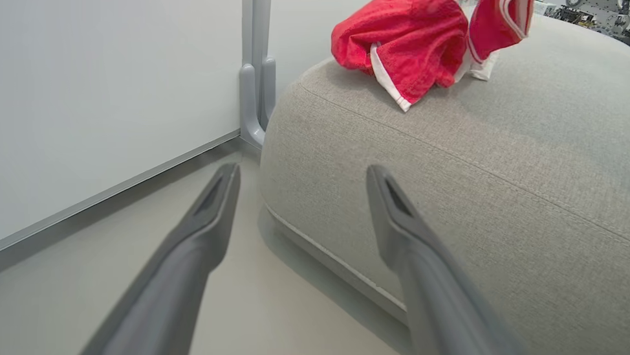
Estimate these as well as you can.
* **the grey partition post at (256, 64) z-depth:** 69.5 cm
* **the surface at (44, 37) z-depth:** 35.9 cm
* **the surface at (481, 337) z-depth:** 6.0 cm
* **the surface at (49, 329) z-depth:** 42.6 cm
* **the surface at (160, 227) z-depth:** 59.1 cm
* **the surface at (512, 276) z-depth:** 32.2 cm
